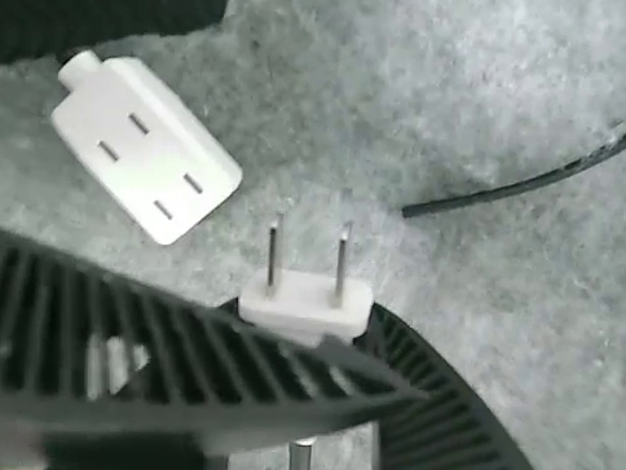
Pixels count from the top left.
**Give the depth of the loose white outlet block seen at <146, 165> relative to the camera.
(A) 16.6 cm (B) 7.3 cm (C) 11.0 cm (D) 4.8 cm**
(A) 16.6 cm

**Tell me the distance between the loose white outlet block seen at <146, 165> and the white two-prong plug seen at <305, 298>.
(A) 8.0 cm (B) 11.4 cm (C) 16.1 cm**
(A) 8.0 cm

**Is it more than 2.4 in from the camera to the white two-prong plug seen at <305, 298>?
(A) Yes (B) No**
(A) Yes

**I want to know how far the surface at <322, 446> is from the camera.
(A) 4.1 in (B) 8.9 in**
(B) 8.9 in

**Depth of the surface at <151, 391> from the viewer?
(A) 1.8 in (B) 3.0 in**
(B) 3.0 in

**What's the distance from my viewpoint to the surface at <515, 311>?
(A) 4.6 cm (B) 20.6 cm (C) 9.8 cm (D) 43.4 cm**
(B) 20.6 cm

